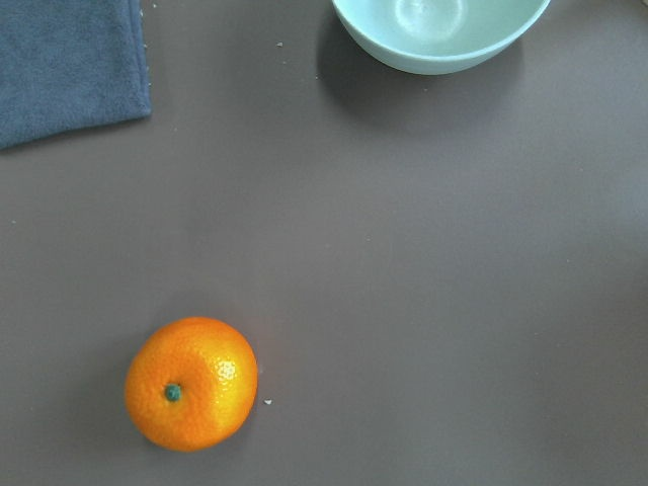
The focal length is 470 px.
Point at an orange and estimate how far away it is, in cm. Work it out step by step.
Pixel: (189, 390)
Endpoints: (136, 356), (248, 412)
Apparent size = √((248 - 136)² + (412 - 356)²) = 125 px
Actual size ≈ 6.9 cm
Distance from the camera = focal length · actual size / apparent size = 470 · 6.9 / 125 = 25.9 cm
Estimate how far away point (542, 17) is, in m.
0.313
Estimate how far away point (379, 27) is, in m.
0.313
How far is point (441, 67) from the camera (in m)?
0.268
